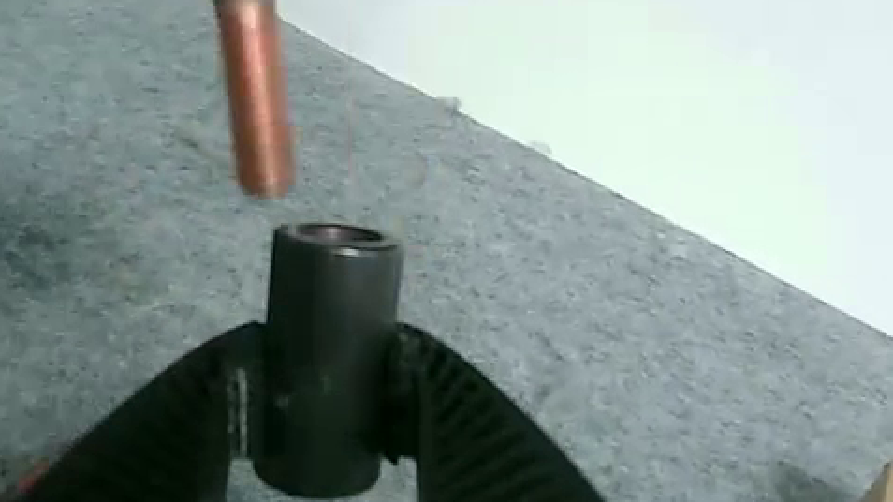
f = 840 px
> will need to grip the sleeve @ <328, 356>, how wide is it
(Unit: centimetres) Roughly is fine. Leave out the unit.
2
